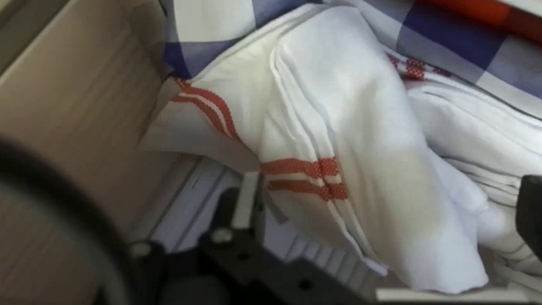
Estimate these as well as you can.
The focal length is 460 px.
In the real scene, point x=206, y=241 and point x=484, y=113 are separated by 16.5 centimetres, point to point.
Along the camera's viewing axis, point x=484, y=113 is 22.1 centimetres out.
The camera is separated from point x=206, y=241 by 11.8 centimetres.
From the viewpoint of this photo, point x=229, y=117 is 30.1 centimetres away.
